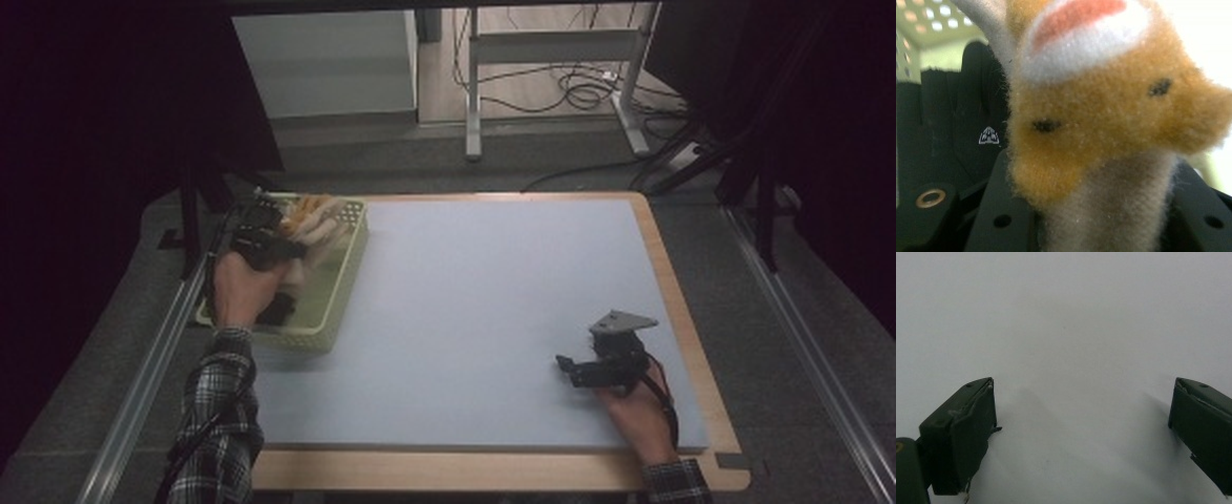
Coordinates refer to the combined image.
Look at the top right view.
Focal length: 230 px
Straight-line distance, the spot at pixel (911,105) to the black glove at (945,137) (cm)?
4.1 centimetres

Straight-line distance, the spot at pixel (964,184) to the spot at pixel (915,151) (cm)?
4.5 centimetres

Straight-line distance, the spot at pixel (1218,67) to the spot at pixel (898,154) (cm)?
30.5 centimetres

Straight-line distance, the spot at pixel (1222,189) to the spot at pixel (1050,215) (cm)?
20.6 centimetres

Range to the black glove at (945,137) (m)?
0.169 metres

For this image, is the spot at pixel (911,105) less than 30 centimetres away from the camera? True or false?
true

